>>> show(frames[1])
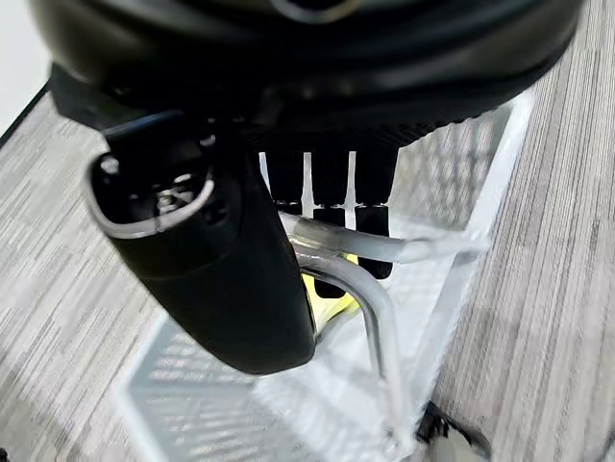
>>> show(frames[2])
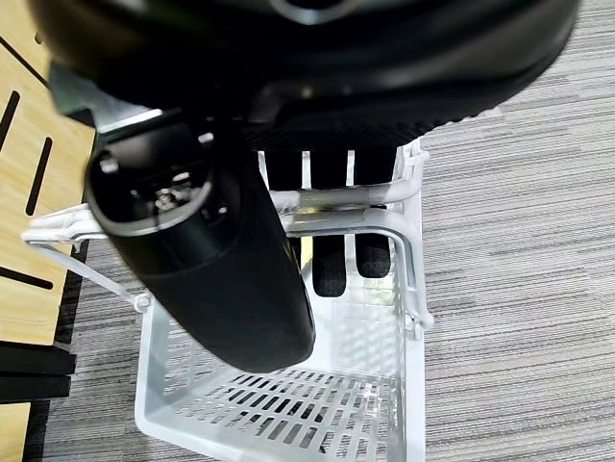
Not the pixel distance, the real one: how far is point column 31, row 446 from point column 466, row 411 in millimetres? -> approx. 867 millimetres
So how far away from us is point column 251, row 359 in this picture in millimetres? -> approx. 86 millimetres
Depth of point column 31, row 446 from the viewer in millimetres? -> approx. 580 millimetres
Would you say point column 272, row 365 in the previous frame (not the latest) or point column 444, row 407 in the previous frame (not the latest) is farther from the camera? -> point column 444, row 407 in the previous frame (not the latest)
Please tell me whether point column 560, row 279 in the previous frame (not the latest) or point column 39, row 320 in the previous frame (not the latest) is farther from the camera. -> point column 39, row 320 in the previous frame (not the latest)
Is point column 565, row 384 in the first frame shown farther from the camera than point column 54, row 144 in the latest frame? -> nope
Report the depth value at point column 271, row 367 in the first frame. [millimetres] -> approx. 81 millimetres
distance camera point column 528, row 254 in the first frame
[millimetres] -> approx. 567 millimetres
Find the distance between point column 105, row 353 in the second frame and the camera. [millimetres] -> approx. 643 millimetres
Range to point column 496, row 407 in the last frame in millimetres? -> approx. 516 millimetres
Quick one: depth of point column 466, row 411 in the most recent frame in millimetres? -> approx. 520 millimetres
